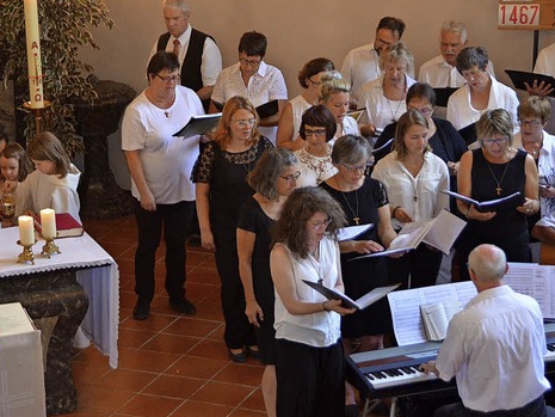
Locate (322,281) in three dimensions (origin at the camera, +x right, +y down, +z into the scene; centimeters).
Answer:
(21, 34, 588)

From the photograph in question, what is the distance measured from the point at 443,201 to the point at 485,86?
132 cm

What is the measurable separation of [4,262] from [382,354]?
200cm

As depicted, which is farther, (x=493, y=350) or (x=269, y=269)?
(x=269, y=269)

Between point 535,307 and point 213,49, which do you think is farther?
point 213,49

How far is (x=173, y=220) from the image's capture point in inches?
322

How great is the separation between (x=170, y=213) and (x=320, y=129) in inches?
58.6

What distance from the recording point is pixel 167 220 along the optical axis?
8.19 m

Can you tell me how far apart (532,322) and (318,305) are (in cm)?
97

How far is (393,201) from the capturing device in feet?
23.6

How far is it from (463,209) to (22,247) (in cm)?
249

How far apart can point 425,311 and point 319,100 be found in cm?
195

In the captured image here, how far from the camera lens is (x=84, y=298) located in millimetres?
6635

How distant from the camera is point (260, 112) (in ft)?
29.5

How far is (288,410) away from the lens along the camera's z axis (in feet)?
19.3

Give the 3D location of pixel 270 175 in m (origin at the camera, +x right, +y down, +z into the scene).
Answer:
(-0.04, -0.17, 6.34)

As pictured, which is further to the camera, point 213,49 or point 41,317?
point 213,49

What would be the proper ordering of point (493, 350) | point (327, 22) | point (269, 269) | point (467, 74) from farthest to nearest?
1. point (327, 22)
2. point (467, 74)
3. point (269, 269)
4. point (493, 350)

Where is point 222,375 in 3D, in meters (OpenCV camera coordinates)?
(-0.32, 0.98, 7.38)

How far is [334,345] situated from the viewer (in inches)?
232

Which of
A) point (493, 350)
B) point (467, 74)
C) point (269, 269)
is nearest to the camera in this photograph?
point (493, 350)

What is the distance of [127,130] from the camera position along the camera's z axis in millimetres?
7903

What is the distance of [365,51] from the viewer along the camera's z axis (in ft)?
30.0
